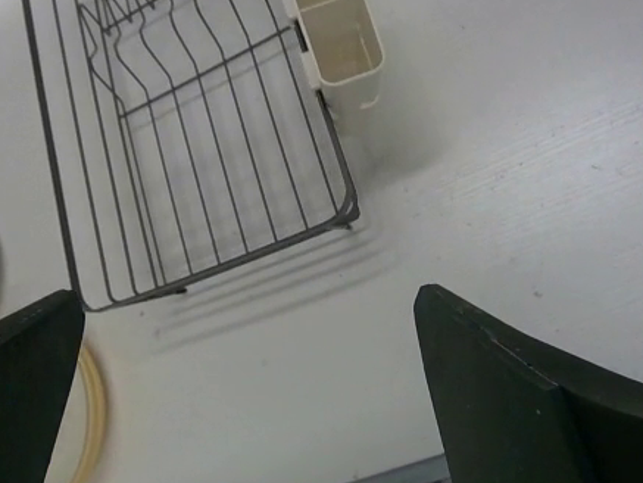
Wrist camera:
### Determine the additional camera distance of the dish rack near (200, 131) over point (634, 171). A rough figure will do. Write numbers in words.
One hundred thirty-three millimetres

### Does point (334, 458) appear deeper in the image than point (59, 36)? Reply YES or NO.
NO

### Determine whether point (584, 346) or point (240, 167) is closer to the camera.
Point (584, 346)

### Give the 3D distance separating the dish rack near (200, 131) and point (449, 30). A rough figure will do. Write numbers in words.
Two hundred forty-nine millimetres

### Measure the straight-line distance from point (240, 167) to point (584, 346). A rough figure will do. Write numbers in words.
Three hundred twenty-three millimetres

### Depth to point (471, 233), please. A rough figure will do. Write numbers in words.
Four hundred seventy-one millimetres

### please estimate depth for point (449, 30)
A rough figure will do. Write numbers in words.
Four hundred ninety-nine millimetres

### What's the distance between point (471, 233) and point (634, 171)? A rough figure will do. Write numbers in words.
One hundred twenty-one millimetres

